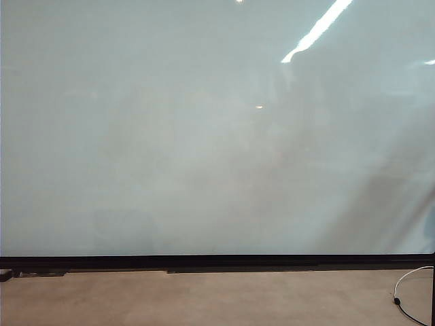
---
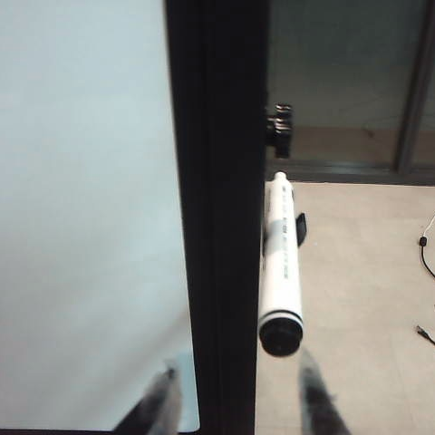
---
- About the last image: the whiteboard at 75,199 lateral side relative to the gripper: Left
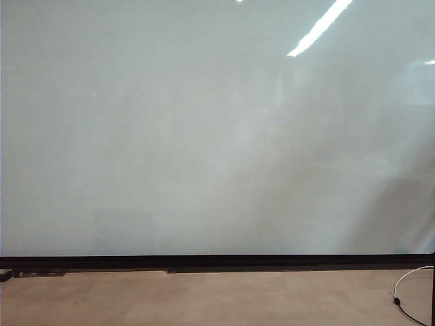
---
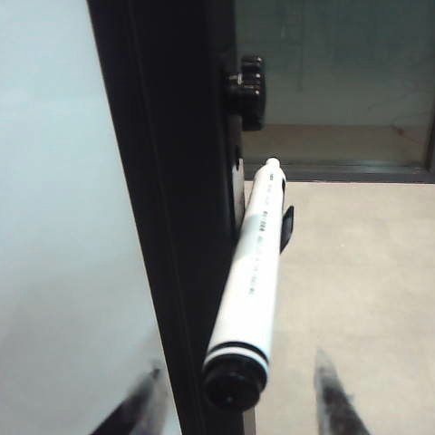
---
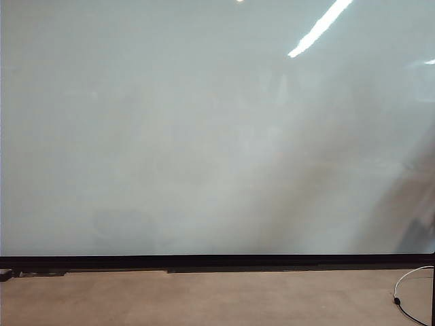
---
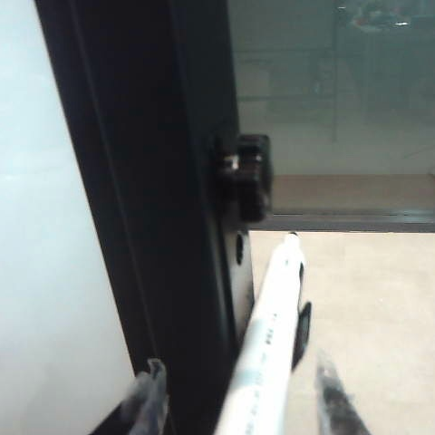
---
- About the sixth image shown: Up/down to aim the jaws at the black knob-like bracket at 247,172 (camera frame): Up
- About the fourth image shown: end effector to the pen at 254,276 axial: 1.2 in
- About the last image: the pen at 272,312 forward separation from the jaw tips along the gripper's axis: 1.1 in
